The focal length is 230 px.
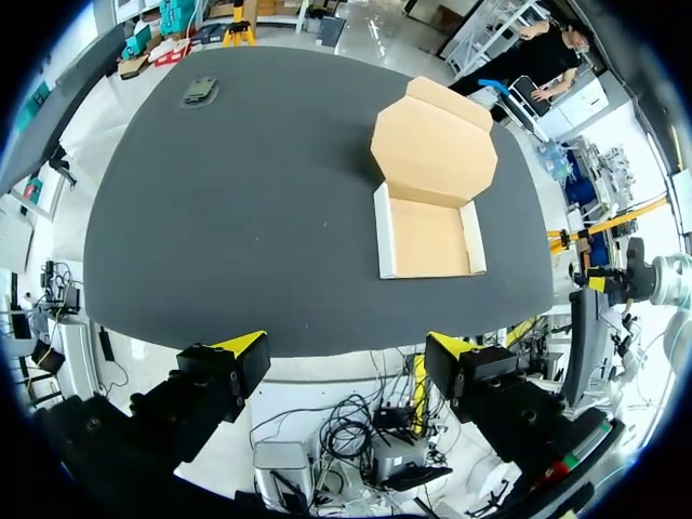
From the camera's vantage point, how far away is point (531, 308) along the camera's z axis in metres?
0.450

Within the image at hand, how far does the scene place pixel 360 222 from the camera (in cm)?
34.7

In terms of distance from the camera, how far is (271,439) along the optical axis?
742 millimetres

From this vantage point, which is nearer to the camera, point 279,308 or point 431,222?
point 279,308

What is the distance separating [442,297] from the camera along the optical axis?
0.364m

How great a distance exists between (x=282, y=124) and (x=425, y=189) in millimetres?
273

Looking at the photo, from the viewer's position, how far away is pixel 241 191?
11.90 inches

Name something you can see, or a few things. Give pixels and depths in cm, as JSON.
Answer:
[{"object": "table", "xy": [239, 216], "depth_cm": 29.5}]

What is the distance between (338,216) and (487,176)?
0.967 ft

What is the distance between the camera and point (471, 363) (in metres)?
0.060

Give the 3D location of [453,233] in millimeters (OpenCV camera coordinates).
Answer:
(199, -39, 398)

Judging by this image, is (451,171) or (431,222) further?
(431,222)

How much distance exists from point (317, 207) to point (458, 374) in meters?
0.301

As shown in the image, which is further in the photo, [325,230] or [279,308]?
[325,230]

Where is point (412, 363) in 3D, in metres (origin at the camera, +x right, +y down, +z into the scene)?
(0.338, 0.576, 1.064)

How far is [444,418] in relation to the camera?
1.109 metres

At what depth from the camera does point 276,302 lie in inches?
11.29

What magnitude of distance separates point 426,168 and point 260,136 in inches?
11.03
